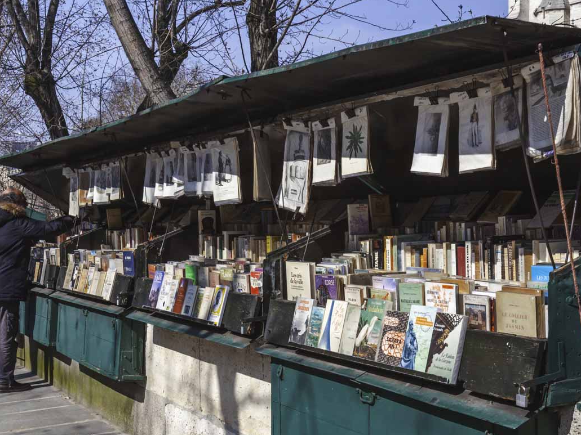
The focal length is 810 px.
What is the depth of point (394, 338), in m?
3.584
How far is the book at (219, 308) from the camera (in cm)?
510.5
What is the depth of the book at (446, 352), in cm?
329.9
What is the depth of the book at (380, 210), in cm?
534.8
